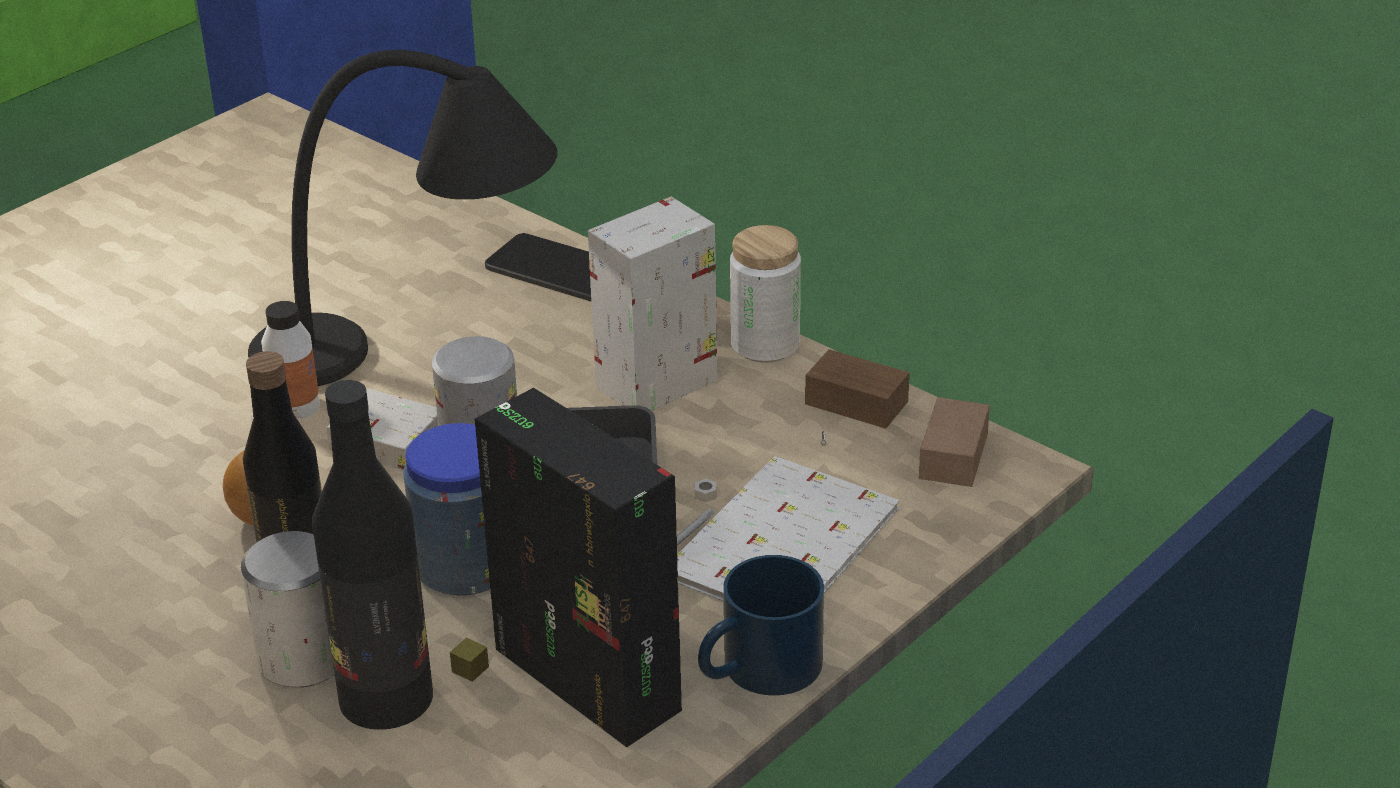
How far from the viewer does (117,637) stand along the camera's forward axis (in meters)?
1.86

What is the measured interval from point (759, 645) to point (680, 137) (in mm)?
2566

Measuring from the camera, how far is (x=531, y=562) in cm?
173.1

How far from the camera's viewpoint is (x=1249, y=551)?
1802 millimetres

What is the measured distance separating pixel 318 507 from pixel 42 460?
0.51 meters

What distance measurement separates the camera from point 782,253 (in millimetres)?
2112

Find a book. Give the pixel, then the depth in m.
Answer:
[786,526], 1.951 m

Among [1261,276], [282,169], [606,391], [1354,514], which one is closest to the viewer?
[606,391]

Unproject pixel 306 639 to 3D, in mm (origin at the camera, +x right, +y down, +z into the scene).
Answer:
(-314, 196, 1774)

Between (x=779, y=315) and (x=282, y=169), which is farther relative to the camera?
(x=282, y=169)

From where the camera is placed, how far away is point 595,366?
213.3 centimetres

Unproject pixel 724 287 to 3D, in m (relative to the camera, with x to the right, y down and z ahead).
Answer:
(0.042, -0.182, 3.791)

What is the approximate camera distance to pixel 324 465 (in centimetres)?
205.2

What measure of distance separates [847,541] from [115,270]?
887 millimetres

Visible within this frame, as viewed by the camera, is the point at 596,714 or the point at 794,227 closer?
the point at 596,714

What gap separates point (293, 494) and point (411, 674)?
0.628 feet

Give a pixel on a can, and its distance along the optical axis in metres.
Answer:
(287, 610), 1.753 metres

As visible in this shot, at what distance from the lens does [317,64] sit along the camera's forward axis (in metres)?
3.32

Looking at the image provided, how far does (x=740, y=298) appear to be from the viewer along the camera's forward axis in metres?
2.14
